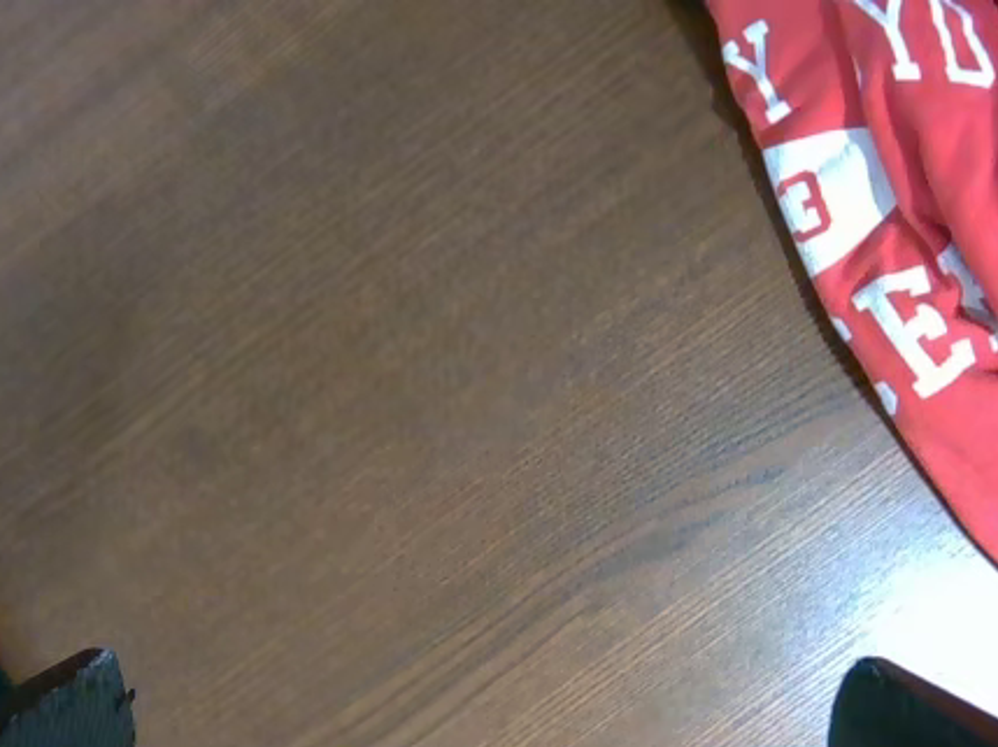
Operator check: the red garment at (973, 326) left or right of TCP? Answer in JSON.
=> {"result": "right"}
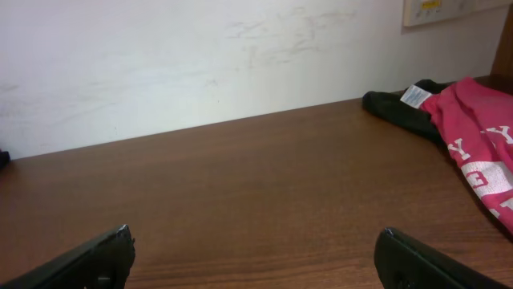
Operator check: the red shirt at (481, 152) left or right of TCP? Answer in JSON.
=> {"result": "right"}
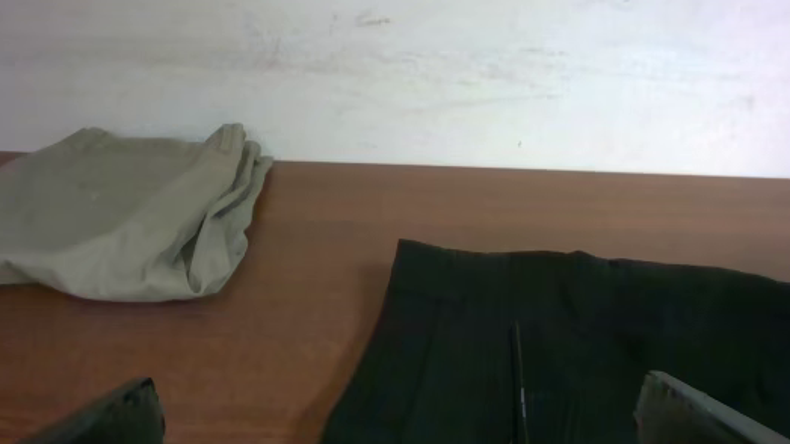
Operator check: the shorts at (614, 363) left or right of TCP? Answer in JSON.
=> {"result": "right"}
